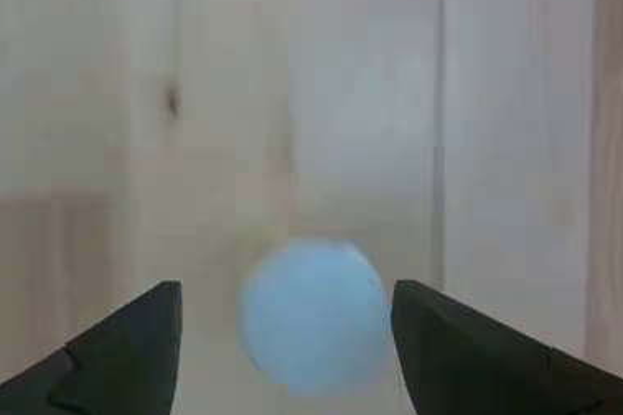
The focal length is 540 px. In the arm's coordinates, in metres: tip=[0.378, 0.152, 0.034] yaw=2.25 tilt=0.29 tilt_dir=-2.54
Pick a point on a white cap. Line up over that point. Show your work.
White cap: at (315, 317)
Going straight down, the gripper lands at: (290, 301)
Error right in the picture ≈ 0.003 m
Error up in the picture ≈ 0.000 m
Picture right, in the arm's axes = (cos(yaw), sin(yaw)) = (cos(2.25), sin(2.25)) = (-0.628, 0.778)
Picture up, in the arm's axes = (-sin(yaw), cos(yaw)) = (-0.778, -0.628)
Move = error right * picture right + error up * picture up = 0.003 * (-0.628, 0.778) + 0.000 * (-0.778, -0.628) = (-0.002, 0.002) m
Goal = tip + move = (0.378, 0.152) + (-0.002, 0.002) = (0.376, 0.154) m
Distance to move = sqrt((-0.002)^2 + 0.002^2) = 0.003 m
Lined up already (within 0.02 m)? 0.003 < 0.02, so yes
